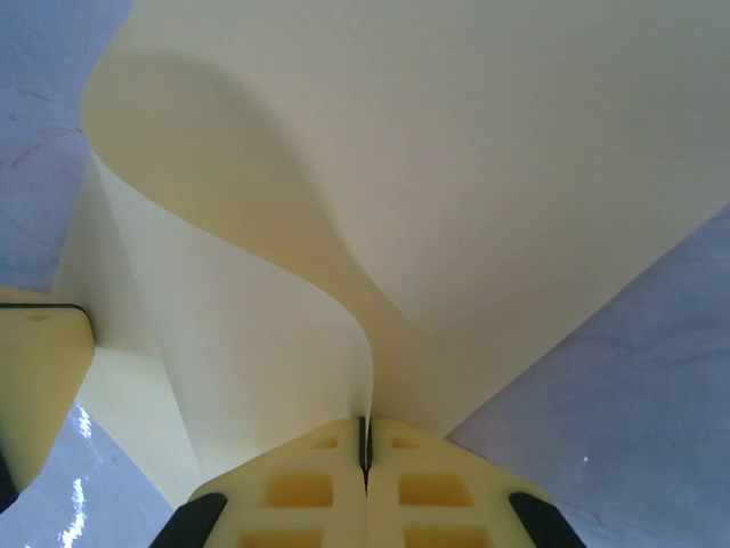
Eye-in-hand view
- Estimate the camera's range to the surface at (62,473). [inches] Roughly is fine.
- 6 in
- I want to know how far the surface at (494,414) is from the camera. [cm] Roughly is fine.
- 8 cm
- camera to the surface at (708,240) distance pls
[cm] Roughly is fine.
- 6 cm
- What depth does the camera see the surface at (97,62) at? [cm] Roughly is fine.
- 9 cm
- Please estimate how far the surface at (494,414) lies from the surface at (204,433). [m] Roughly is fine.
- 0.08 m
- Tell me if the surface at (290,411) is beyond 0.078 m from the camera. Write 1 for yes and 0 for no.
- 1
